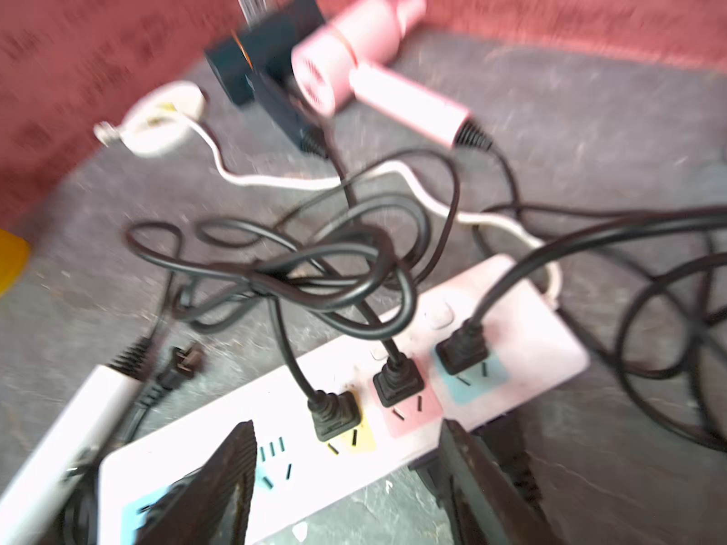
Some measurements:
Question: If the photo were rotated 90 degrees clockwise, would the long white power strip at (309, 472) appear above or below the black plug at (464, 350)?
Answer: above

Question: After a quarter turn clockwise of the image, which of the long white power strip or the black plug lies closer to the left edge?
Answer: the long white power strip

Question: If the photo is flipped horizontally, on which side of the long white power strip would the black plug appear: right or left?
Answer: left

